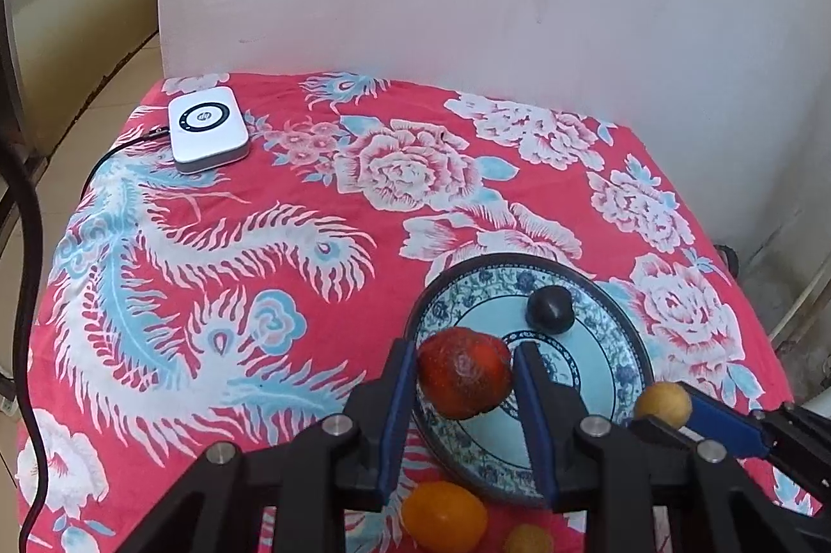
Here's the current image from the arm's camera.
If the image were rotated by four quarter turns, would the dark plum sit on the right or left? right
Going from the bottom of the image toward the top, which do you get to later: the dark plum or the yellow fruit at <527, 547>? the dark plum
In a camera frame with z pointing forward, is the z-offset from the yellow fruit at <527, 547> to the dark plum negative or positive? positive
